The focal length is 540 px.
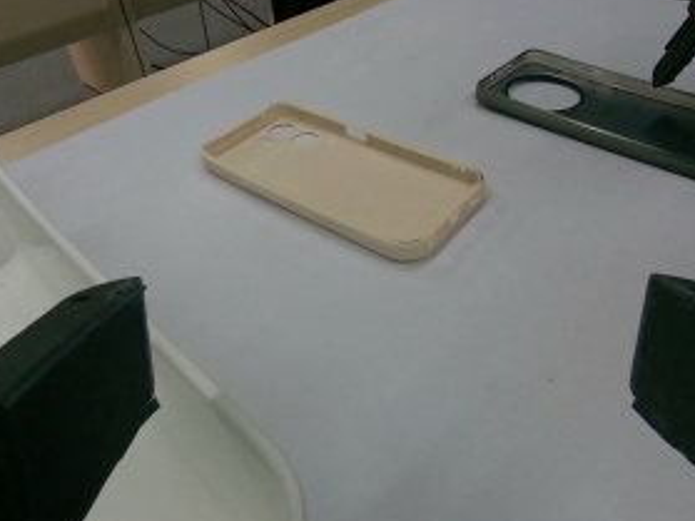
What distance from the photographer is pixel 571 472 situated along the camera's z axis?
188 mm

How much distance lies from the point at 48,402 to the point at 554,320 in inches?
8.51

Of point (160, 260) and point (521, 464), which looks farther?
point (160, 260)

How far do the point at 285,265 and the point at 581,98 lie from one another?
0.249 metres

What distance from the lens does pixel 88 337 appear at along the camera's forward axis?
0.240 ft

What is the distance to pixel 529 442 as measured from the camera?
7.76 inches

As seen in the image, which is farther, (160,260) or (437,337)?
(160,260)

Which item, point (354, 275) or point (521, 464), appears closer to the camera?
point (521, 464)

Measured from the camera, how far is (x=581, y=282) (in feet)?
0.832

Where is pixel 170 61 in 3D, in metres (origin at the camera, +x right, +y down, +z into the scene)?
(-0.693, -0.782, 2.112)

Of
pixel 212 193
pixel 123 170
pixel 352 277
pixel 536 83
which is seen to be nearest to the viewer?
pixel 352 277

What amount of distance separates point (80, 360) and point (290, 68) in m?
0.419

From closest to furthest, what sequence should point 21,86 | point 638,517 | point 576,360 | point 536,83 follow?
1. point 638,517
2. point 576,360
3. point 536,83
4. point 21,86

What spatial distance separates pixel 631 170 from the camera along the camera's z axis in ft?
1.042

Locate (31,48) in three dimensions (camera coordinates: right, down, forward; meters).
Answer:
(-0.861, -0.577, 1.461)

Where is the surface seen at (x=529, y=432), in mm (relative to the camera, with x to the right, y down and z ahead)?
(67, 64, 200)

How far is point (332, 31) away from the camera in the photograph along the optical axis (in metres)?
0.505

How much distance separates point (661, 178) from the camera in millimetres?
310

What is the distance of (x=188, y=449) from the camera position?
0.645ft

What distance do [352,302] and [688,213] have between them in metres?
0.188

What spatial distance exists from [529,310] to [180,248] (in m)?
0.180

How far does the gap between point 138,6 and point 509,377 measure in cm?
171.9

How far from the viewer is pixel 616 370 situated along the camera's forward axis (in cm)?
21.8
